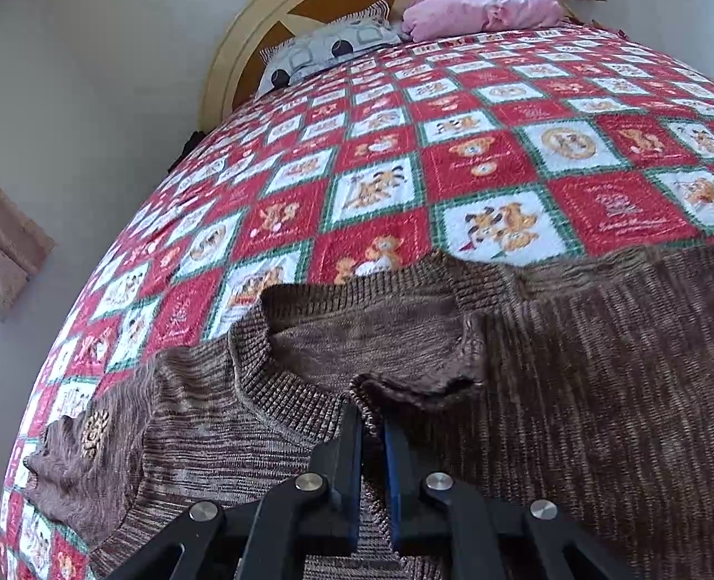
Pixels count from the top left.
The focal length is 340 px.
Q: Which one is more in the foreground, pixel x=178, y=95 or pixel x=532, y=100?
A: Pixel x=532, y=100.
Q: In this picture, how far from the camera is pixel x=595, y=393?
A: Roughly 4.3 in.
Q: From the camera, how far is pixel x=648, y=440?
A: Roughly 3.3 in.
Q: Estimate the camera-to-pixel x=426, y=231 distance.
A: Roughly 9.3 in.
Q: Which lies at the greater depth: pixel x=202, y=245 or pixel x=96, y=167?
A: Pixel x=96, y=167.
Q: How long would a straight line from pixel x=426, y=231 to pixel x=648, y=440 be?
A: Roughly 7.5 in.
